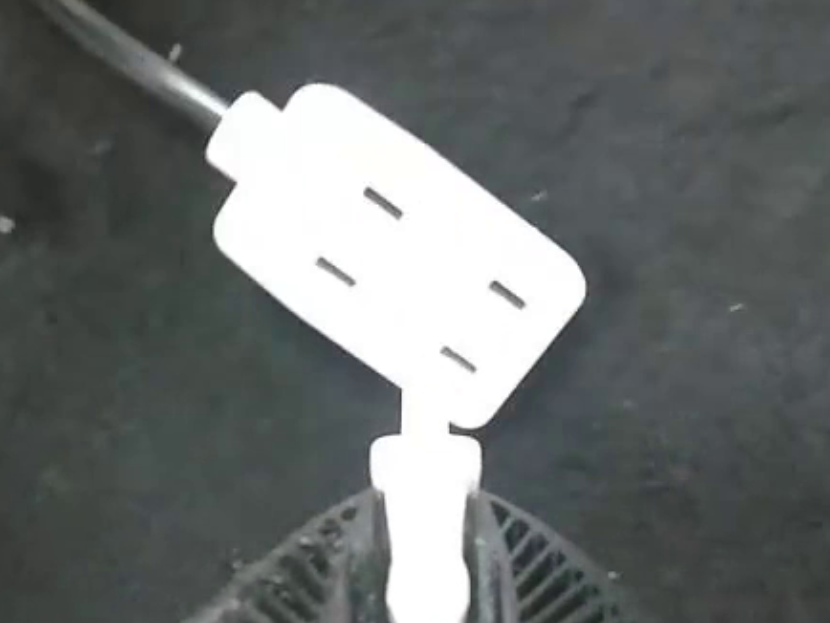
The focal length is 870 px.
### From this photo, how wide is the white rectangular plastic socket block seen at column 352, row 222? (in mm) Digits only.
32

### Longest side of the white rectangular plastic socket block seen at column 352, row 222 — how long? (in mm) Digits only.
58

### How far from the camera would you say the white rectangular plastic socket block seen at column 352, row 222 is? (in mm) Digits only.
130

